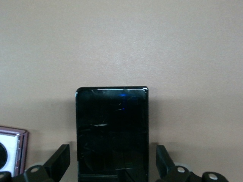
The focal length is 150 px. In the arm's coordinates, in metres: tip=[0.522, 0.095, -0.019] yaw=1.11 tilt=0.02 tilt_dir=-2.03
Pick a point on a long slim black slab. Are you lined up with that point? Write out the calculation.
Long slim black slab: at (112, 128)
Where the gripper would land: (113, 148)
Offset right in the image ≈ 0.002 m
Offset up in the image ≈ 0.030 m
Image right, in the arm's axes = (cos(yaw), sin(yaw)) = (cos(1.11), sin(1.11)) = (0.445, 0.896)
Image up, in the arm's axes = (-sin(yaw), cos(yaw)) = (-0.896, 0.445)
Move = offset right × image right + offset up × image up = 0.002 × (0.445, 0.896) + 0.030 × (-0.896, 0.445) = (-0.026, 0.015) m
Target = tip + move = (0.522, 0.095) + (-0.026, 0.015) = (0.496, 0.110) m
Length of the move = √((-0.026)² + 0.015²) = 0.030 m
Lined up (within 0.02 m)? 0.030 ≥ 0.02, so no
